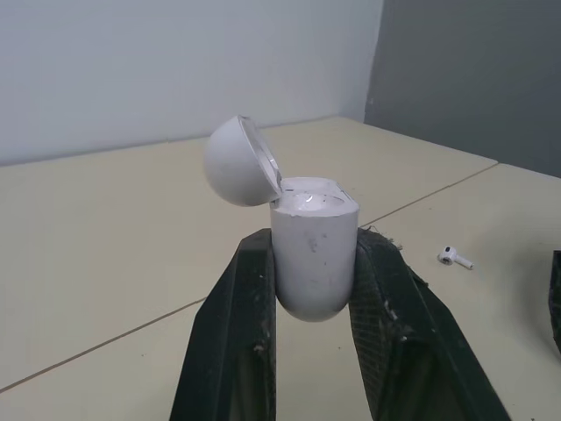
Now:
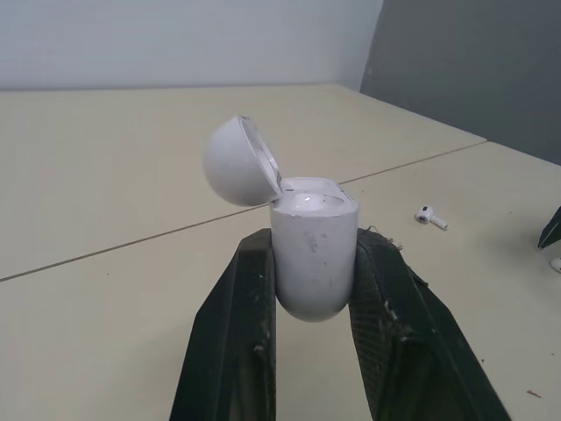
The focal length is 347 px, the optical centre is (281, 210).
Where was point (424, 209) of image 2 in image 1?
[447, 249]
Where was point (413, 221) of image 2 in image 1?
[436, 262]
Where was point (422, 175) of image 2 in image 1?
[438, 210]
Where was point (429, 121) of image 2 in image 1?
[437, 147]
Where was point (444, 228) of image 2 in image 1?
[470, 268]
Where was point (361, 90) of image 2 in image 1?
[365, 121]
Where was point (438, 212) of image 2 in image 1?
[461, 250]
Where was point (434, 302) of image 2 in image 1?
on the gripper
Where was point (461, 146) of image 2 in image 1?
[473, 172]
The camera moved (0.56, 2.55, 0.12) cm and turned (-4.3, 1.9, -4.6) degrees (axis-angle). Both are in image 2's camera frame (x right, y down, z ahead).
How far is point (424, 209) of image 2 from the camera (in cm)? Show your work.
Match in image 1: (447, 249)
Lens distortion: small
Without the rotation = (447, 249) rotated by (4.3, -1.9, 4.6) degrees = (429, 235)
Disparity in y = 235 - 209 = 26 px
Pixels from centre = 235 - 210 = 25 px
Depth = (focal length · move down - pixels from centre · move ahead) / disparity = (347 · 2.55 - 25 · 0.12) / 26 = (884.85 - 3) / 26 = 881.85 / 26 = 33.9 cm
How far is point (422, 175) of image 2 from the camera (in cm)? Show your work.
Match in image 1: (438, 210)
Lens distortion: small
Without the rotation = (438, 210) rotated by (4.3, -1.9, 4.6) degrees = (425, 196)
Disparity in y = 196 - 175 = 21 px
Pixels from centre = 196 - 210 = -14 px
Depth = (focal length · move down - pixels from centre · move ahead) / disparity = (347 · 2.55 - (-14) · 0.12) / 21 = (884.85 - (-1.68)) / 21 = 886.53 / 21 = 42.2 cm
